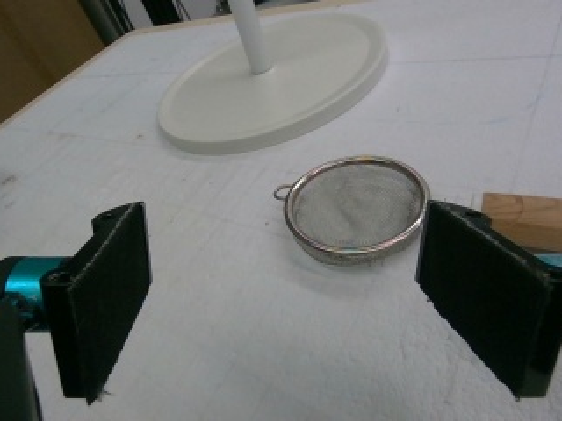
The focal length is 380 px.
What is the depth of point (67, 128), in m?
0.440
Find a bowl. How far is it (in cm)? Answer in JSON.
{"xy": [357, 207], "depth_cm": 20.1}
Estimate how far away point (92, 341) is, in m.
0.072
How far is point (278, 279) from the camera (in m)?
0.187
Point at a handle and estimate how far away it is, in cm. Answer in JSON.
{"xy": [548, 214], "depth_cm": 14.3}
